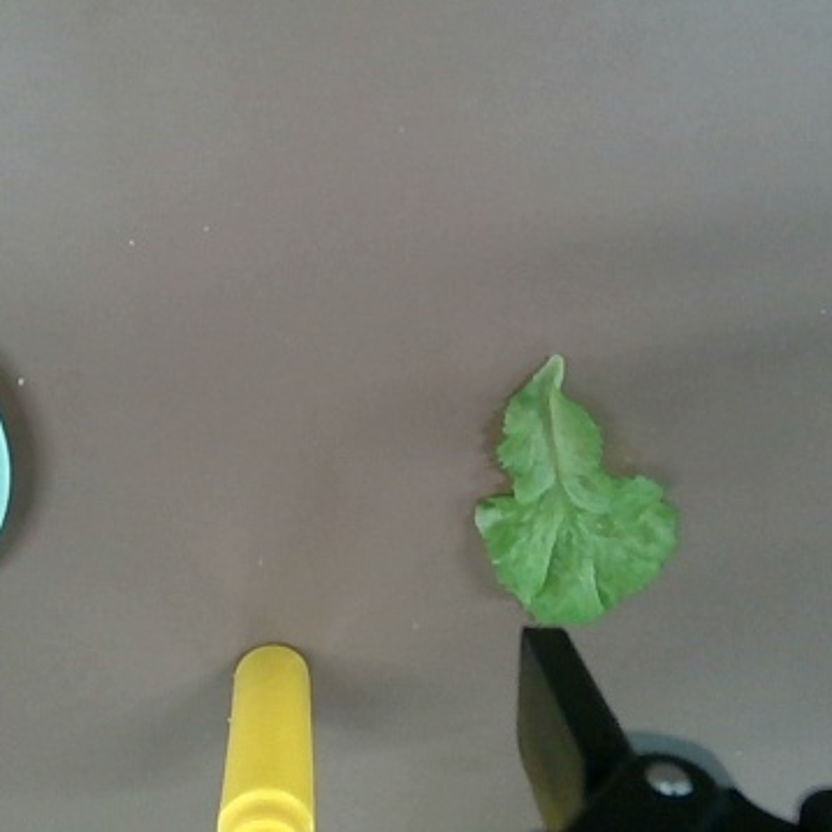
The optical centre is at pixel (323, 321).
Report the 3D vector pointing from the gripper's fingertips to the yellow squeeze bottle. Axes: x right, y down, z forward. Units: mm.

-16, 179, 261

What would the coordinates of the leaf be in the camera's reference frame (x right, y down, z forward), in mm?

160, 132, 551

